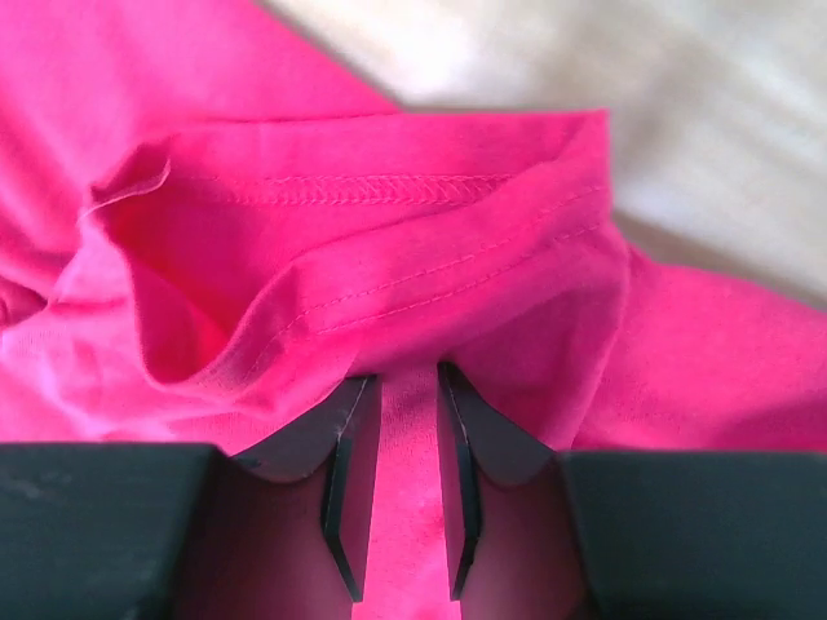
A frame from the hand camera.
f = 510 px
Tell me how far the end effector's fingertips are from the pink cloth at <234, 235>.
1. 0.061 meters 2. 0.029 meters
1.

